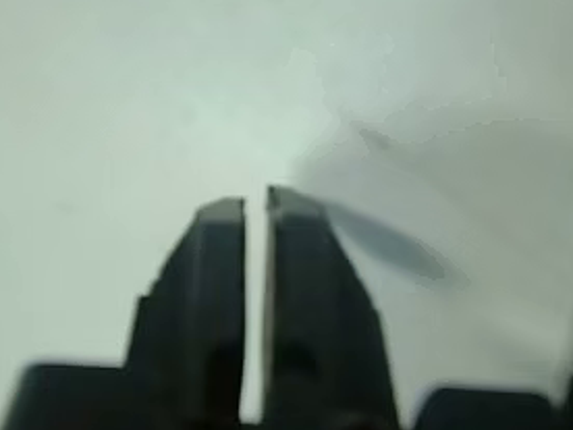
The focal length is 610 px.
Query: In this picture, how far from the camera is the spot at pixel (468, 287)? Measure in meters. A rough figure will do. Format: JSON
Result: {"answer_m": 0.13}
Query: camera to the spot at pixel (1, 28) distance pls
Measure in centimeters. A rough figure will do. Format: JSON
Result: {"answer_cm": 17}
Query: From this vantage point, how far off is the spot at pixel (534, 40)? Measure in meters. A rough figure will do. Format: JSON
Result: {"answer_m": 0.11}
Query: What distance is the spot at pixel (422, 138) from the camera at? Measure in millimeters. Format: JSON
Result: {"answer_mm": 126}
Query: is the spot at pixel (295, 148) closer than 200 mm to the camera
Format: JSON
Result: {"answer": true}
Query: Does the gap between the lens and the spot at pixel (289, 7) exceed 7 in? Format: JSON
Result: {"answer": false}
